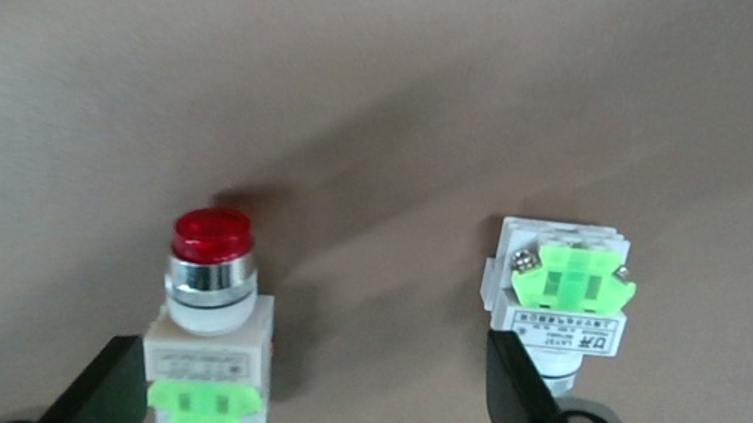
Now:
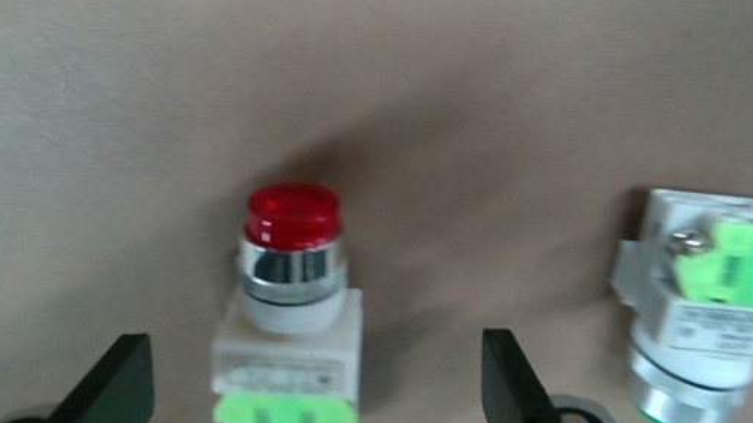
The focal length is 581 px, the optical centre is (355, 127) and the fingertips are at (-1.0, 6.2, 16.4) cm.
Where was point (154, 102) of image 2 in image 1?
[101, 140]
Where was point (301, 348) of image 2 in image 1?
[216, 343]
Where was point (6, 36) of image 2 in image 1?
out of view
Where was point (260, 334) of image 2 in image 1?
[184, 331]
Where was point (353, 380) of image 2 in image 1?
[259, 370]
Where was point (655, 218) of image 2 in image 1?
[504, 241]
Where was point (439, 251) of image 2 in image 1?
[341, 264]
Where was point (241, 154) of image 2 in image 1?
[172, 183]
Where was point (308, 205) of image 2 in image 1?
[224, 226]
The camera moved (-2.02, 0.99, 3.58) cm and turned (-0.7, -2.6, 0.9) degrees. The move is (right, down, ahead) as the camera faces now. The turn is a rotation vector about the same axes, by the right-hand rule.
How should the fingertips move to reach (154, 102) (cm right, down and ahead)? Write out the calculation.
In image 1: (101, 140)
Lens distortion: small
With the camera's turn undone = (101, 140) rotated by (0.7, 2.6, -0.9) degrees = (132, 136)
Parallax in y = 136 - 102 = 34 px
Pixels from centre = 136 - 127 = 9 px
Depth = (focal length * move down - pixels from centre * move ahead) / parallax = (581 * 0.99 - 9 * 3.58) / 34 = (575.19 - 32.22) / 34 = 542.97 / 34 = 16.0 cm
Right of the camera = (x - centre x) * depth / focal length = (154 - 355) * 16.0 / 581 = -5.5 cm
Down from the camera = (y - centre y) * depth / focal length = (102 - 127) * 16.0 / 581 = -0.7 cm
Offset = (right, down, depth) - fingertips = (-5.5, -0.7, 16.0) - (-1.0, 6.2, 16.4) = (-4.5, -6.9, -0.4) cm
Between the fingers? no
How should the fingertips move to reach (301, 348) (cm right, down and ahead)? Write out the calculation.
In image 1: (216, 343)
Lens distortion: small
With the camera's turn undone = (216, 343) rotated by (0.7, 2.6, -0.9) degrees = (247, 335)
Parallax in x = 247 - 301 = -54 px
Pixels from centre = 247 - 355 = -108 px
Depth = (focal length * move right - pixels from centre * move ahead) / parallax = (581 * (-2.02) - (-108) * 3.58) / (-54) = (-1173.62 - (-386.64)) / (-54) = -786.98 / (-54) = 14.6 cm
Right of the camera = (x - centre x) * depth / focal length = (301 - 355) * 14.6 / 581 = -1.4 cm
Down from the camera = (y - centre y) * depth / focal length = (348 - 127) * 14.6 / 581 = 5.6 cm
Offset = (right, down, depth) - fingertips = (-1.4, 5.6, 14.6) - (-1.0, 6.2, 16.4) = (-0.4, -0.6, -1.8) cm
Between the fingers? yes
